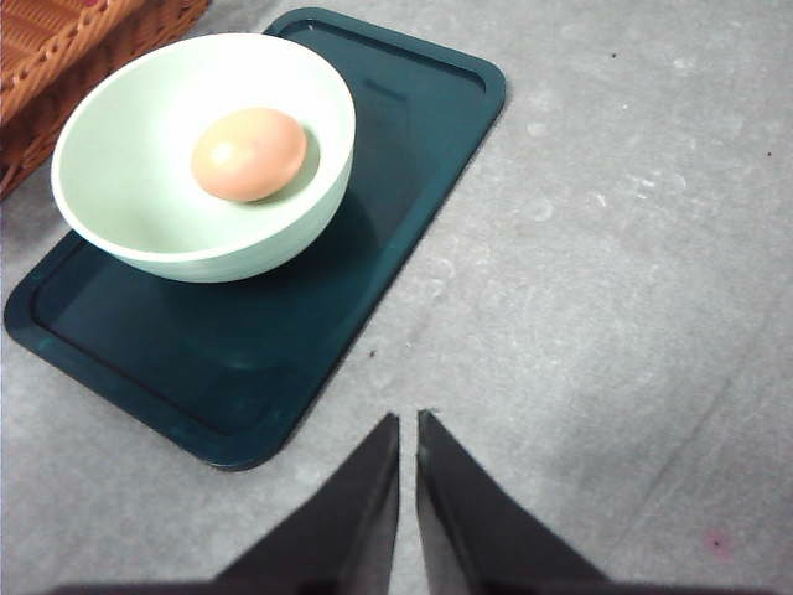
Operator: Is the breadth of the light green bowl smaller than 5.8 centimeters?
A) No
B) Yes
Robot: A)
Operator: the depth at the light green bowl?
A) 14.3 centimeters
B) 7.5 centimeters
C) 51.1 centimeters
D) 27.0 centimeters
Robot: D)
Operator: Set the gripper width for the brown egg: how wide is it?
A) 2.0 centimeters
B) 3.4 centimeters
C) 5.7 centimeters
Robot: C)
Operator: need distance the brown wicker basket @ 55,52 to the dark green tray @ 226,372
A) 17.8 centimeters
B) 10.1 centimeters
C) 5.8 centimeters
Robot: A)
